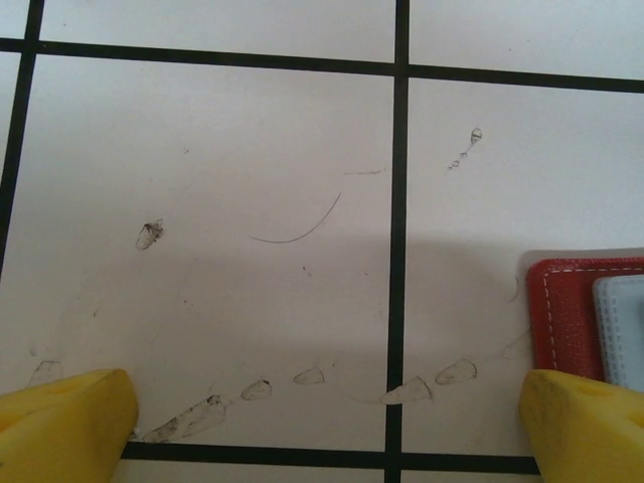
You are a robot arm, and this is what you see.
Would you say the point at (96,120) lies more than 5.2 cm from where the camera is? Yes or no? yes
Please compute the straight-line distance between the point at (109,207) and the point at (533,201). No need to be exact. approx. 11 cm
Estimate the camera's range to the point at (355,452). No need to be exact. approx. 9 cm
Is the point at (608,46) more distant from the camera than 6 cm? Yes or no? yes
How far off is the point at (587,229) from whoever took this picture? No need to be exact. approx. 10 cm
What distance separates the point at (533,201) from the camera? No need to be exact. approx. 10 cm
